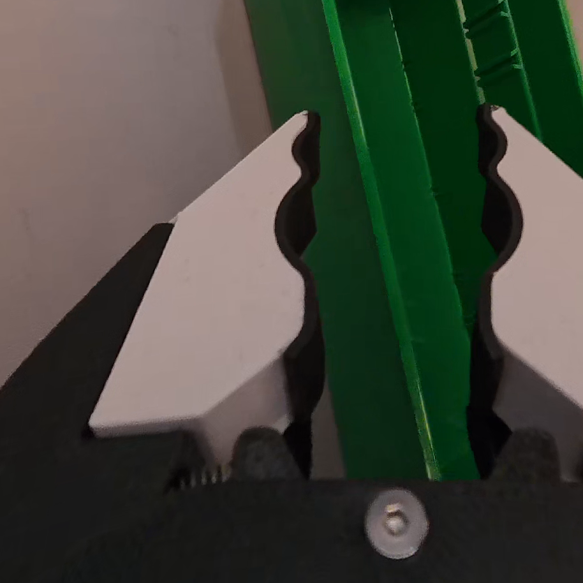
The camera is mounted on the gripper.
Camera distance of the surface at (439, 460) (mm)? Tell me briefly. The camera sees the surface at (439, 460) at a depth of 266 mm.
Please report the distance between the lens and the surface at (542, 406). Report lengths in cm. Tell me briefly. The surface at (542, 406) sits 6.6 cm from the camera.
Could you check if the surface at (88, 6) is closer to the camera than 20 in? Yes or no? yes
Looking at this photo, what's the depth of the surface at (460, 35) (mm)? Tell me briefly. Looking through the camera, the surface at (460, 35) is about 208 mm away.
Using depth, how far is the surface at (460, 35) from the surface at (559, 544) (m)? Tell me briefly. The surface at (460, 35) and the surface at (559, 544) are 0.218 m apart.
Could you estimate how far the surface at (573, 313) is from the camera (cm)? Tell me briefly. The range from the camera to the surface at (573, 313) is 7.1 cm.
